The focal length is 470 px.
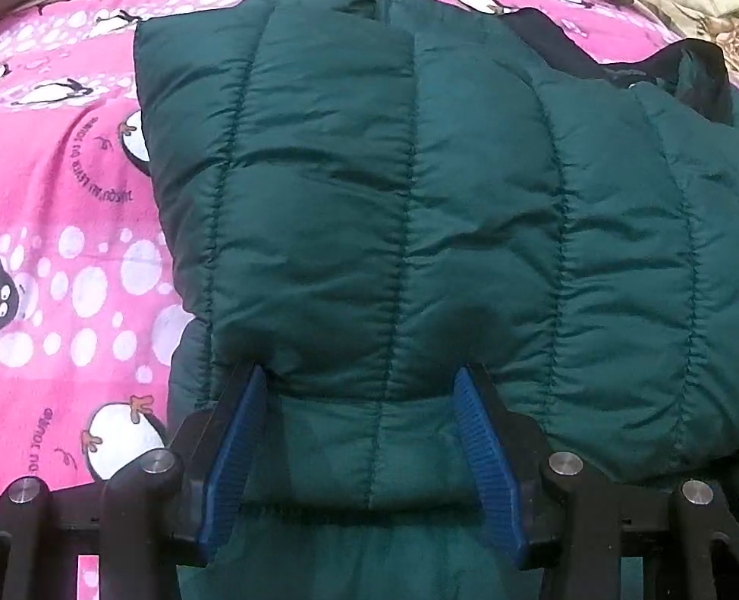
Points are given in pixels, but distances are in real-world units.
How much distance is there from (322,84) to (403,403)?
0.300 ft

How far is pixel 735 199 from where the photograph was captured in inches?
5.32

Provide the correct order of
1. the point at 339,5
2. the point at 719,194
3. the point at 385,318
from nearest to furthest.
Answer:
the point at 385,318, the point at 719,194, the point at 339,5

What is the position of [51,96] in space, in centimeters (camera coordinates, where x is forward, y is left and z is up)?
(21.1, 18.9, 11.7)

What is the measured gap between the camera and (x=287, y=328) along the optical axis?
0.112 meters

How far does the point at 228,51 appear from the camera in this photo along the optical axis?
0.129 metres

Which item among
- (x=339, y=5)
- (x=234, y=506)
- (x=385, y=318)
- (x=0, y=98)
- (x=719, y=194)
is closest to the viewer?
(x=234, y=506)

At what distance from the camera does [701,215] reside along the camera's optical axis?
0.129 meters

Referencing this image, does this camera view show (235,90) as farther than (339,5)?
No

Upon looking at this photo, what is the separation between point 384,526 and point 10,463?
0.463 feet

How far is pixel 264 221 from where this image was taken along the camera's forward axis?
0.114 metres

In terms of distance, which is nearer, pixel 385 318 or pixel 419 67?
pixel 385 318

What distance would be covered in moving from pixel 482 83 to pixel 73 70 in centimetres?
27.8

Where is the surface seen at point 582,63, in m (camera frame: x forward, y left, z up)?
(0.197, -0.109, 0.118)

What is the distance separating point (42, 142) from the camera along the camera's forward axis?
17.8 centimetres

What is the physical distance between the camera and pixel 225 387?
102mm

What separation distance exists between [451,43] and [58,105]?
20.6cm

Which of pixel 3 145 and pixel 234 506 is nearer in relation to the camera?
pixel 234 506

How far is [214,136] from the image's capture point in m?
0.120

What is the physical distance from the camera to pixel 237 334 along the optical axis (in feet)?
0.365

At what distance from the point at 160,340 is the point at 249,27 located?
11.9 centimetres

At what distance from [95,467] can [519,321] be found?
0.486ft

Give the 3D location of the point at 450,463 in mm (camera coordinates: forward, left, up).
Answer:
(114, -21, -42)
